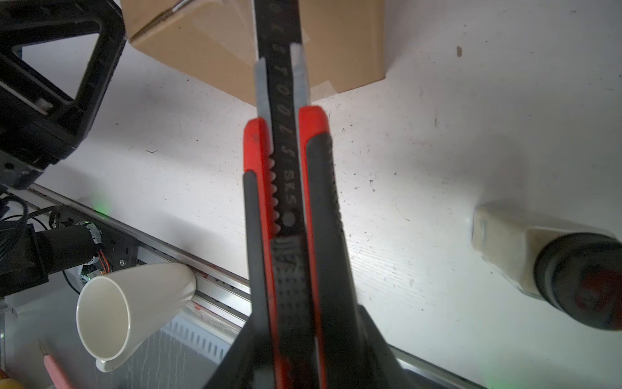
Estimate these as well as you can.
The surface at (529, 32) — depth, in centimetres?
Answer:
approx. 18.7 cm
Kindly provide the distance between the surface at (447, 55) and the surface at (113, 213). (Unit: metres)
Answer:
approx. 0.518 m
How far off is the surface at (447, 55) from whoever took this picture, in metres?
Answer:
approx. 0.206 m
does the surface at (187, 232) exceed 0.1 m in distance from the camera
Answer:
yes
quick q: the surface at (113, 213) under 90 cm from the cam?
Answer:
yes
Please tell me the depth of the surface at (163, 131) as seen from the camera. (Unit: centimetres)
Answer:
approx. 32.1 cm
